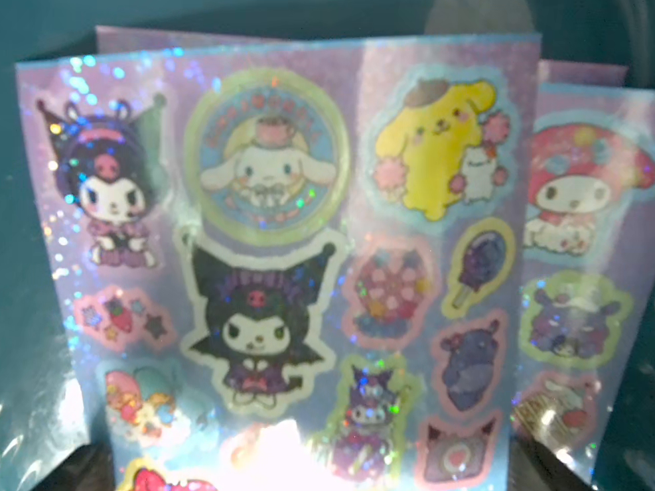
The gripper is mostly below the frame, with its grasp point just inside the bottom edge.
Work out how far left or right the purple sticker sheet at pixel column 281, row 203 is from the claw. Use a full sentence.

Compared with the fingertips, the purple sticker sheet at pixel column 281, row 203 sits off to the side by 0.4 centimeters to the left.

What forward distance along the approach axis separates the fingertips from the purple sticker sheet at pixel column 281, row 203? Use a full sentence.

In the gripper's forward direction, the gap from the tips to the purple sticker sheet at pixel column 281, row 203 measures 0.6 centimeters.

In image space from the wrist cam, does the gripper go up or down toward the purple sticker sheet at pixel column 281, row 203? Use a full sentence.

To point right at the purple sticker sheet at pixel column 281, row 203, the image-frame shift for the gripper is up.

